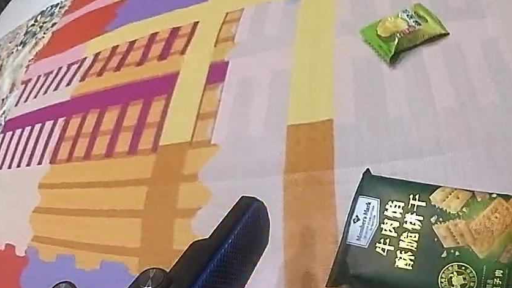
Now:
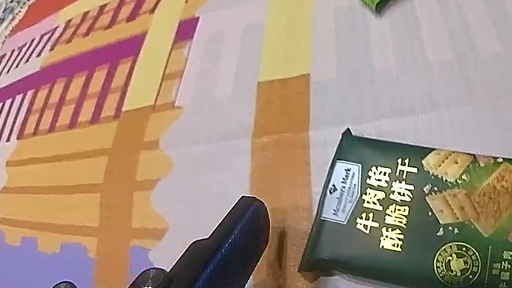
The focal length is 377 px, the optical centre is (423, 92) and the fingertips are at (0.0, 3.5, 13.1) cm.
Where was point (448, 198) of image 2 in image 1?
[451, 227]
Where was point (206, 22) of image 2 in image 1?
[235, 67]
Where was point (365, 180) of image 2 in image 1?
[383, 212]
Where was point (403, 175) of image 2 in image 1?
[414, 208]
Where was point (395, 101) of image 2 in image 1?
[407, 144]
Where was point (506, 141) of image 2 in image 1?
[500, 179]
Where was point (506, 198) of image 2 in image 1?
[499, 227]
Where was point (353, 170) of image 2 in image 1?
[373, 204]
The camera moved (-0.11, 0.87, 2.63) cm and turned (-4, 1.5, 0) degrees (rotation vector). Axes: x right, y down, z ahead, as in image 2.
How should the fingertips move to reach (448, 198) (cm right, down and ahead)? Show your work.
In image 1: (451, 227)
Lens distortion: small
With the camera's turn undone = (451, 227) rotated by (4, -1.5, 0) degrees = (441, 198)
Disparity in x = 441 − 448 = -7 px, too small to triangulate
Estimated depth ≈ 11.4 cm
Right of the camera = (x − centre x) × depth / focal length = (448 − 423) × 11.4 / 377 = 0.8 cm
Down from the camera = (y − centre y) × depth / focal length = (198 − 92) × 11.4 / 377 = 3.2 cm
Offset = (right, down, depth) − fingertips = (0.8, 3.2, 11.4) − (0.0, 3.5, 13.1) = (0.8, -0.3, -1.7) cm
Between the fingers? yes
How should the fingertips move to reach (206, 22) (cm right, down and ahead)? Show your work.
In image 1: (235, 67)
Lens distortion: too large to triangulate
Estimated depth ≈ 18.5 cm
Right of the camera ≈ -12.3 cm
Down from the camera ≈ -3.9 cm
Offset = (right, down, depth) − fingertips = (-12.3, -3.9, 18.5) − (0.0, 3.5, 13.1) = (-12.3, -7.4, 5.4) cm
Between the fingers? no
